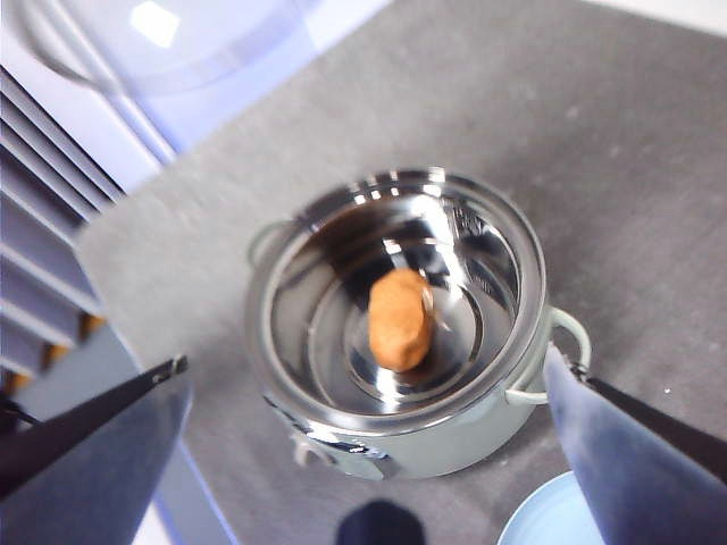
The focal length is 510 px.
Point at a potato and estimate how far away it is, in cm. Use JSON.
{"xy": [400, 319], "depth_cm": 41.1}
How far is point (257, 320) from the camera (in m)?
0.416
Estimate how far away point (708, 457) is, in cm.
6.9
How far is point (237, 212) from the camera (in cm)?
67.4
